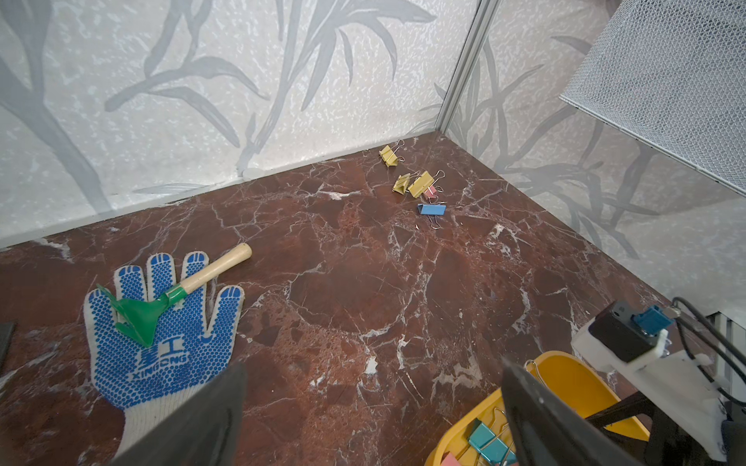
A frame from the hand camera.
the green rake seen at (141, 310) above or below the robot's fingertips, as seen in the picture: above
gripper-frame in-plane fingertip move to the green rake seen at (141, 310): left 26.0 cm and down 12.1 cm
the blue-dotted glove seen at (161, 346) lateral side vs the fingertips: left
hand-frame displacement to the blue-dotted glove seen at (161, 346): left 22.5 cm, down 14.2 cm and forward 13.6 cm
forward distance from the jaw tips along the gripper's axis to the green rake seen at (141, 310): 16.4 cm
